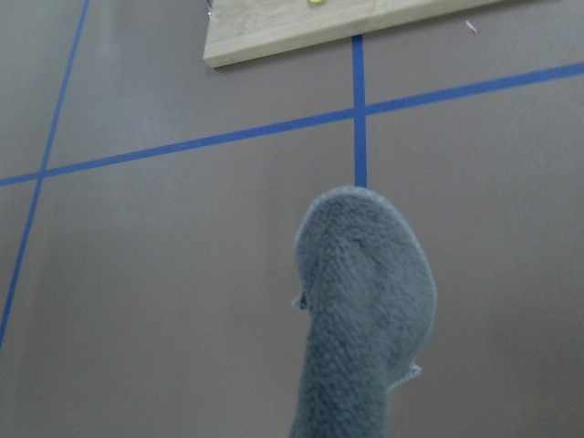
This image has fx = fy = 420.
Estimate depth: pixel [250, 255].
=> Estimated at 36.2 cm.
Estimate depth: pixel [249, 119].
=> Estimated at 40.9 cm.
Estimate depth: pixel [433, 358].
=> Estimated at 28.0 cm.
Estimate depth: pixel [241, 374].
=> Estimated at 33.1 cm.
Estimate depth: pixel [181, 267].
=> Estimated at 38.7 cm.
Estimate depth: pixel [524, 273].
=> Estimated at 27.4 cm.
